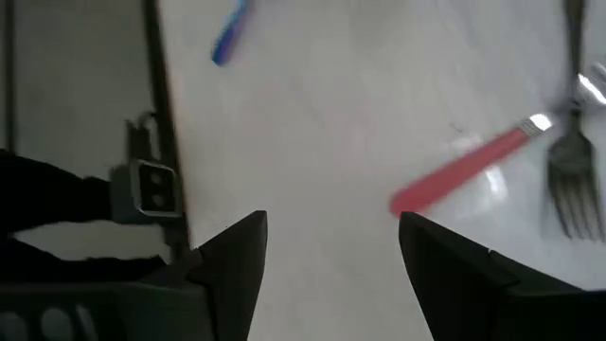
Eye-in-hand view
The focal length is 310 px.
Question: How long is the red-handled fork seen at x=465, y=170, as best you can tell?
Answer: 4.9 in

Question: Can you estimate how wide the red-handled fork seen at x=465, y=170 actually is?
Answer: 0.6 in

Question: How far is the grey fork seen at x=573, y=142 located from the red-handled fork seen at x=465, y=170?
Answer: 2.7 in

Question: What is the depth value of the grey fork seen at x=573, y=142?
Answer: 7.8 in

